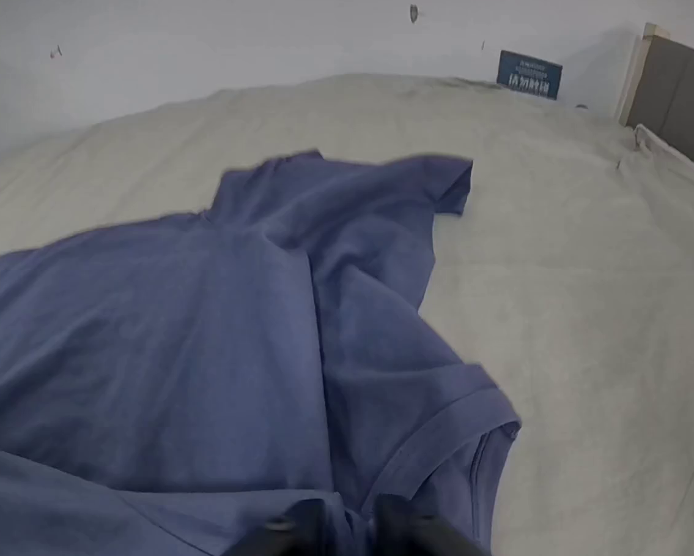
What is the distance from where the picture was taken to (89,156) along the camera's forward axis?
504mm

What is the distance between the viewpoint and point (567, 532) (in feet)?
0.36

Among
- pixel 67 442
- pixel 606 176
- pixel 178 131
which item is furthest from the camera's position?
pixel 178 131

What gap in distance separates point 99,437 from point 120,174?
0.38 metres

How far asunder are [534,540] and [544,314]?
0.14 meters

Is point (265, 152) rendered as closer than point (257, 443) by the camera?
No

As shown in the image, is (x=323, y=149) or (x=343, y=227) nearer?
(x=343, y=227)

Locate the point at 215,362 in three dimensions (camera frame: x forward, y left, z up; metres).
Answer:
(0.179, 0.073, -0.044)

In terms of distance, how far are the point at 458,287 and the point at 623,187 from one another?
34.0cm

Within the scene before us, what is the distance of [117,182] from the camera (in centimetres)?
38.0

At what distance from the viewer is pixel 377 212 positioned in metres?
0.25

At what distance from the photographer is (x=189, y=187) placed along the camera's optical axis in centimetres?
33.7

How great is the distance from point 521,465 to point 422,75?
2.931ft

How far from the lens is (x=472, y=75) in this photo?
0.78 m

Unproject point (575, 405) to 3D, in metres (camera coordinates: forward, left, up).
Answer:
(0.159, -0.130, -0.066)

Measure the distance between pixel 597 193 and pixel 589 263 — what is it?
15.7 centimetres

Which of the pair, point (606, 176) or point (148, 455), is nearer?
point (148, 455)

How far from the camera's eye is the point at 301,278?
0.20 meters

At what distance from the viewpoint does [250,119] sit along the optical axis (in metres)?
0.51

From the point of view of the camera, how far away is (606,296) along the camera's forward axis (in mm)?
218

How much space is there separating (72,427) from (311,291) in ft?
0.54

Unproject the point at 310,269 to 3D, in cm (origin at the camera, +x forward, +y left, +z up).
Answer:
(21.2, 2.2, 0.6)

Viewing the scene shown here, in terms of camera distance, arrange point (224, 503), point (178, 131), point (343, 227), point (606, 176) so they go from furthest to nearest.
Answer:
point (178, 131) → point (606, 176) → point (343, 227) → point (224, 503)
